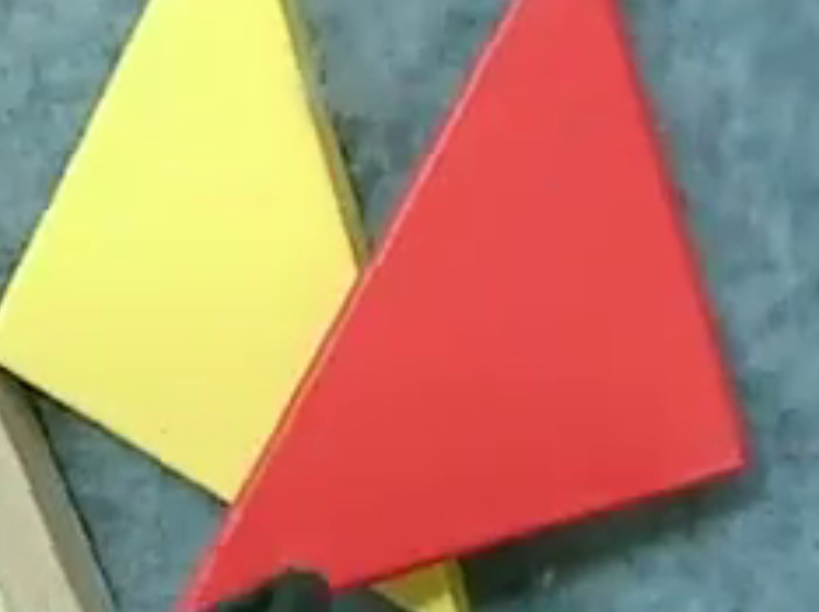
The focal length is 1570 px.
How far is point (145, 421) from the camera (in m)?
0.19
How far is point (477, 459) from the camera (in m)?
0.18
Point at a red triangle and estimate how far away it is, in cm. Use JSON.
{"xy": [519, 372], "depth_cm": 17.6}
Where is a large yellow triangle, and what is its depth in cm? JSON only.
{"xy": [194, 253], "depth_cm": 18.5}
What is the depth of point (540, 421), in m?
0.17
